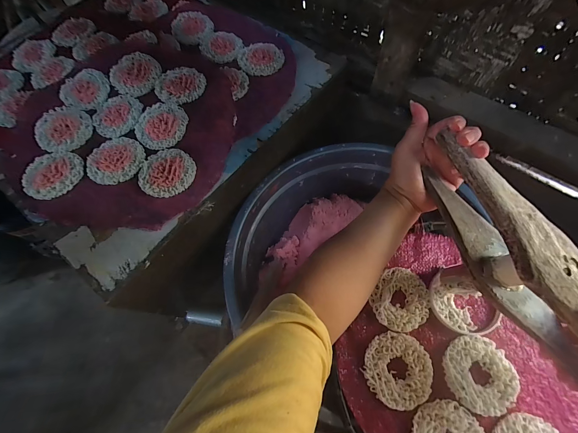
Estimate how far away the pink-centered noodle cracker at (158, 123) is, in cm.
41.1
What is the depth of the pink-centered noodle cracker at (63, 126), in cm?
41.6
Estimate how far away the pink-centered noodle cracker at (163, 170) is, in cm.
38.0
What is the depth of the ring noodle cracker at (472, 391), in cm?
31.7
